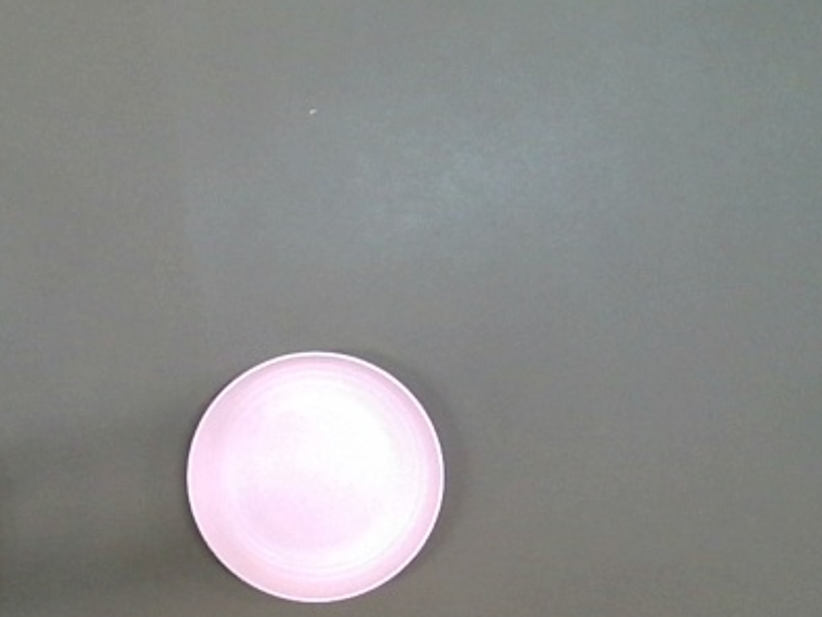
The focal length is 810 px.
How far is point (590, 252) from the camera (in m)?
0.618
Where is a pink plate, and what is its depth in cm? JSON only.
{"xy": [313, 466], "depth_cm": 63.8}
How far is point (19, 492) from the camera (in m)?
0.650
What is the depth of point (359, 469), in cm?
63.8
